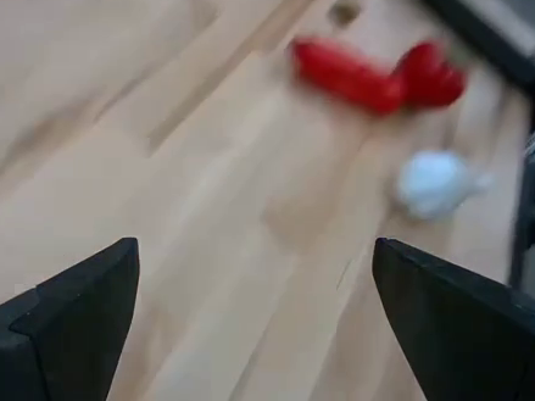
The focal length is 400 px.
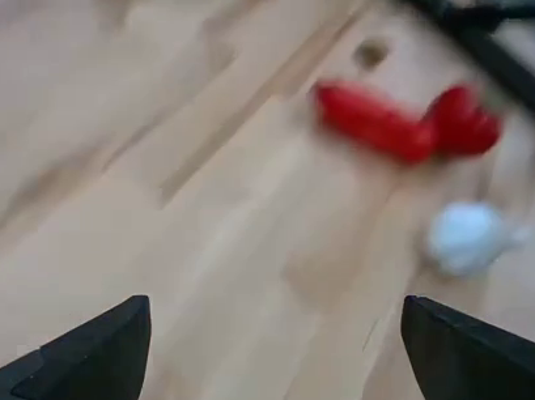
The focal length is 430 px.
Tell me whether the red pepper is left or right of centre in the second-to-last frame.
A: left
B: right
B
